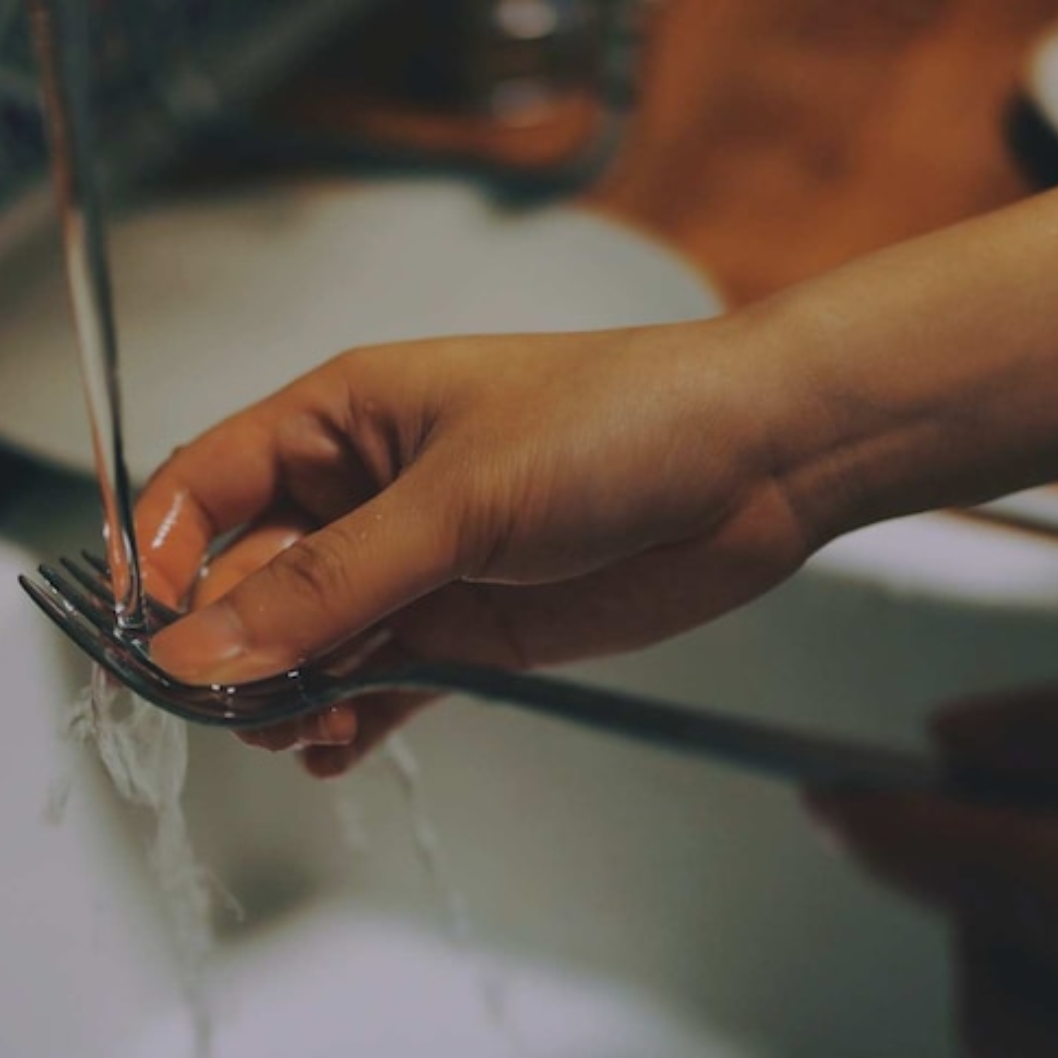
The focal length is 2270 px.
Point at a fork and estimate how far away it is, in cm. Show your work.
Position in the image: (498, 686)
Edges: (33, 600), (943, 777)
Span in pixels = √((943 - 33)² + (777 - 600)²) = 927 px
Actual span ≈ 18.6 cm
Distance = focal length · actual span / span in pixels = 2270 · 18.6 / 927 = 45.5 cm
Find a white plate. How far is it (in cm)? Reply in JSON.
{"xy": [284, 304], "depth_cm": 67.6}
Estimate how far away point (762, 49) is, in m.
0.842
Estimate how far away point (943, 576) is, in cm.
56.8
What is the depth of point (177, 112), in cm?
80.7
